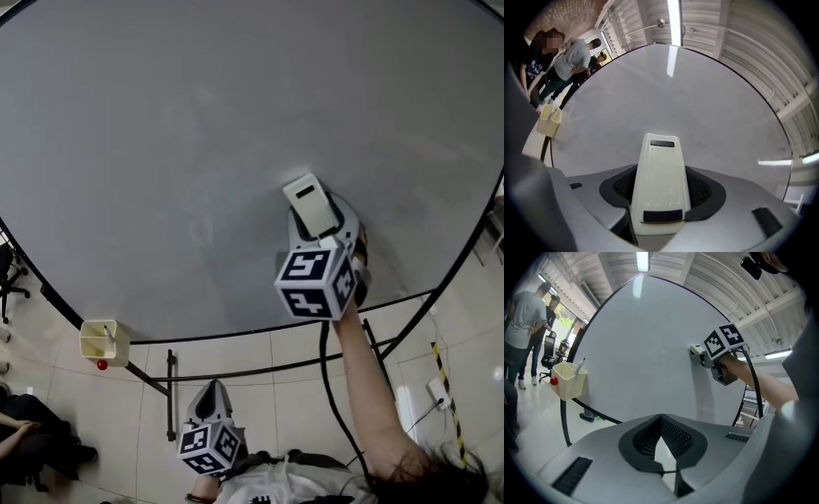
> please estimate depth for the cream plastic eraser at column 660, row 182
I need it in mm.
69 mm
> Camera-to-point at column 597, row 154 range in mm?
122 mm
> What's the straight distance from the cream plastic eraser at column 660, row 182 over to the point at column 596, row 119 in mm?
203 mm
> Order the point at column 602, row 137 and the point at column 614, row 105 by distance to the camera: which is closest?
the point at column 602, row 137
> Need depth of the point at column 613, row 84 from the camera. I need it in mm.
199 mm
> i need the depth for the point at column 596, row 119
I need it in mm.
154 mm
